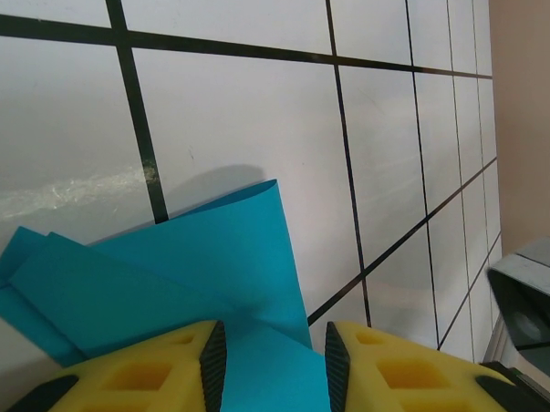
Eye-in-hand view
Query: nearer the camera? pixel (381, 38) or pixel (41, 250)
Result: Pixel (41, 250).
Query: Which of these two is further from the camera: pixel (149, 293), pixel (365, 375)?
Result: Pixel (149, 293).
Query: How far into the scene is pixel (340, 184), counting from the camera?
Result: Roughly 160 millimeters.
